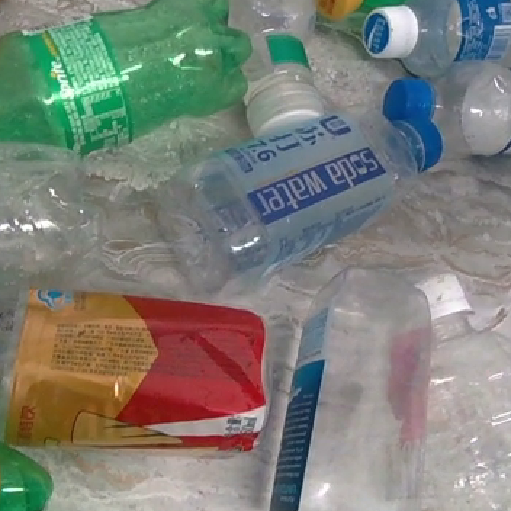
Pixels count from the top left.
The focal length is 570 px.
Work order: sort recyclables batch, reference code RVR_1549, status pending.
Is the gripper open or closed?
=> Can't tell, no gripper is visible
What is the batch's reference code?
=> The batch's reference code is RVR_1549.
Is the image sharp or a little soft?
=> A little soft
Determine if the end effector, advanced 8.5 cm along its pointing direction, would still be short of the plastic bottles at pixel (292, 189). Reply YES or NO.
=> YES
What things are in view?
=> Plastic bottles, bottle caps and a crushed can
